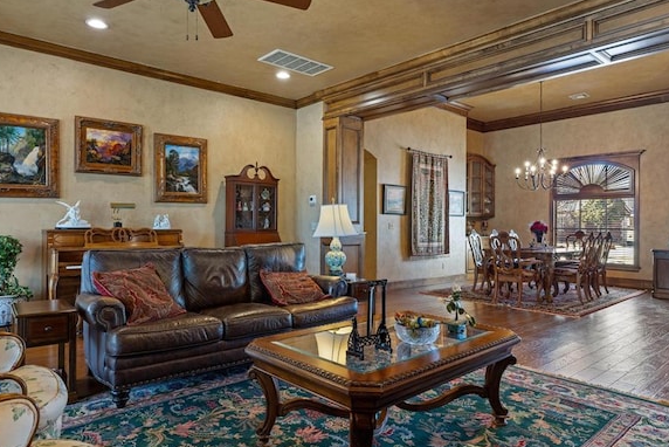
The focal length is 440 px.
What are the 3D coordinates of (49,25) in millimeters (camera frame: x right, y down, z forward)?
(-2910, -2024, 4450)

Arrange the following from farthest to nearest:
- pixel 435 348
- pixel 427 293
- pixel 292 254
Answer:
pixel 427 293, pixel 292 254, pixel 435 348

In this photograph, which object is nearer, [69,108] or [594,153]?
[69,108]

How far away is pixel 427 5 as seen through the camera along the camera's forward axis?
13.5ft

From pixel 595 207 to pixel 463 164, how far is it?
2698 mm

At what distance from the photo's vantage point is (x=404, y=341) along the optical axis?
2.45 metres

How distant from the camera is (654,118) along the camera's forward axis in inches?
320

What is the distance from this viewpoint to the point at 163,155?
5775 millimetres

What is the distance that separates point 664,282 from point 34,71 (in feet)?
29.5

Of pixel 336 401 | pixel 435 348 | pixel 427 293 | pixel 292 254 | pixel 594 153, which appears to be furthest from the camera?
pixel 594 153

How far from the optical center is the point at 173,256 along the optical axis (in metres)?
3.74

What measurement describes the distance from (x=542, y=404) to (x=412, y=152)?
5.81 metres

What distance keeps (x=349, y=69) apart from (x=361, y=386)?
15.9ft

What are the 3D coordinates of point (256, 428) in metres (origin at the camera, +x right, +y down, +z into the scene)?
(-0.43, 1.12, 2.40)

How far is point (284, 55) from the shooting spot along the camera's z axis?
5304 millimetres

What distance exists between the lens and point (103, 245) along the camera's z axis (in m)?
4.84

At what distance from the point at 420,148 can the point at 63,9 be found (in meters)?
5.93

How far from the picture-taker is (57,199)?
4.99m

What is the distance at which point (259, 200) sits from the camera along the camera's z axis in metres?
6.48

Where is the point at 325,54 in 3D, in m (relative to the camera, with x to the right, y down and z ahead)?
(-0.11, -2.01, 5.29)

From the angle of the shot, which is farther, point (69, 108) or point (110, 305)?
point (69, 108)

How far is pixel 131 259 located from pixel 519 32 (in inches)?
166

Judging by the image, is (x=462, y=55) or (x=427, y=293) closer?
(x=462, y=55)
